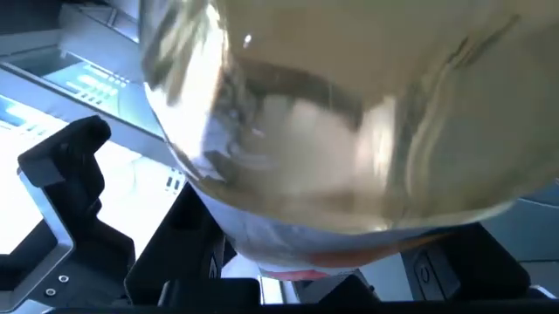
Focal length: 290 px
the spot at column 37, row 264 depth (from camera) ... 25.6 cm
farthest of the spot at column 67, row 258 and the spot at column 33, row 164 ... the spot at column 67, row 258
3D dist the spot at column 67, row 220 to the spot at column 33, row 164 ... 6.1 cm
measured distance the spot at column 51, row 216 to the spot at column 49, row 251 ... 4.6 cm
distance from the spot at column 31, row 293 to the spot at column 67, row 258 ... 4.2 cm
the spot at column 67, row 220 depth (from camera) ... 24.4 cm
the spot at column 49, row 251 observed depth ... 25.6 cm
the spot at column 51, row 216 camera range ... 23.5 cm
